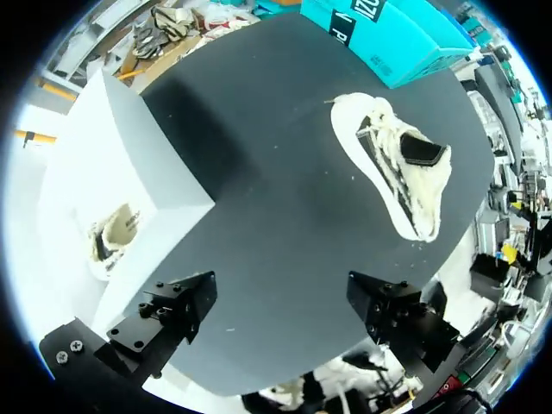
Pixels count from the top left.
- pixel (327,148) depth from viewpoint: 0.251 metres
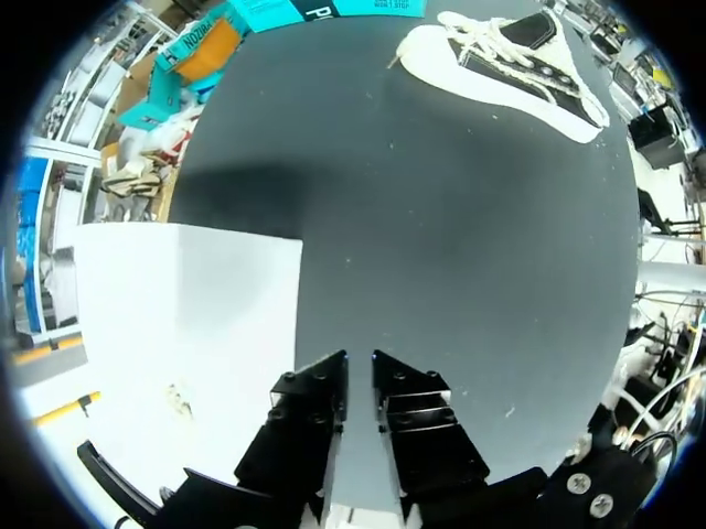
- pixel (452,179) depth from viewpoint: 0.188 metres
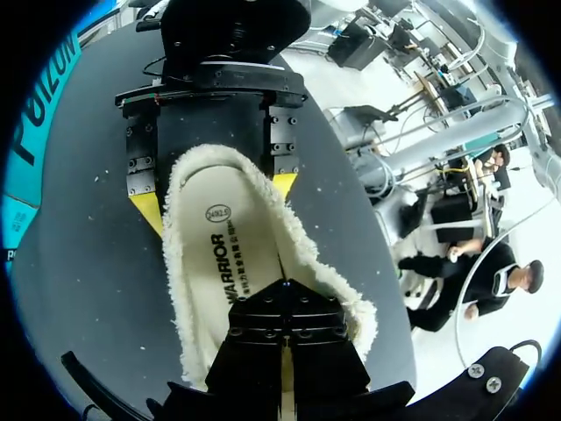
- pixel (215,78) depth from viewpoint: 0.078 metres
